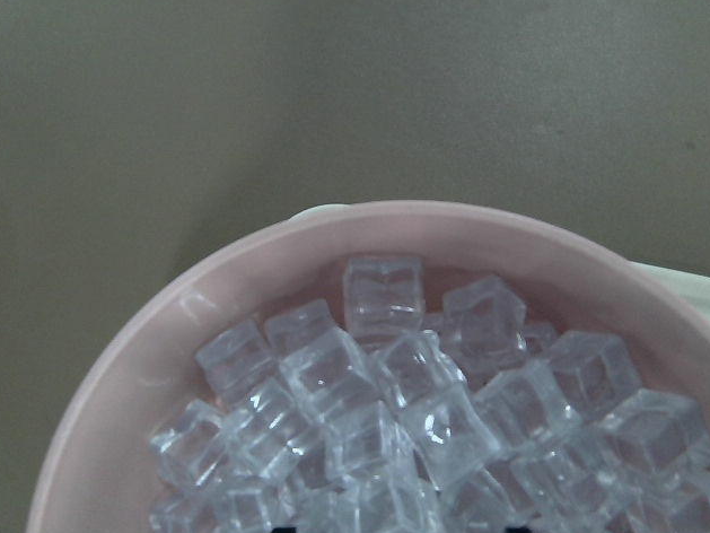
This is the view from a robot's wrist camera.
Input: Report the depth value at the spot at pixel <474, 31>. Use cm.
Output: Along the camera's viewing axis, the spot at pixel <474, 31> is 24 centimetres out.
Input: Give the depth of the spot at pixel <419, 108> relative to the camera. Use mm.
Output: The depth of the spot at pixel <419, 108> is 240 millimetres.
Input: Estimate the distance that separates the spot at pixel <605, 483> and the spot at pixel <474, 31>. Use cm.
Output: The spot at pixel <474, 31> lies at a distance from the spot at pixel <605, 483> of about 19 centimetres.
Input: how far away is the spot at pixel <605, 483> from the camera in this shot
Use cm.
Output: The estimated depth of the spot at pixel <605, 483> from the camera is 15 centimetres.
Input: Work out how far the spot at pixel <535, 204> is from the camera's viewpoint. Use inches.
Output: The spot at pixel <535, 204> has a depth from the camera of 9 inches.
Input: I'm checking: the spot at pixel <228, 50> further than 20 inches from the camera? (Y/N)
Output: N.
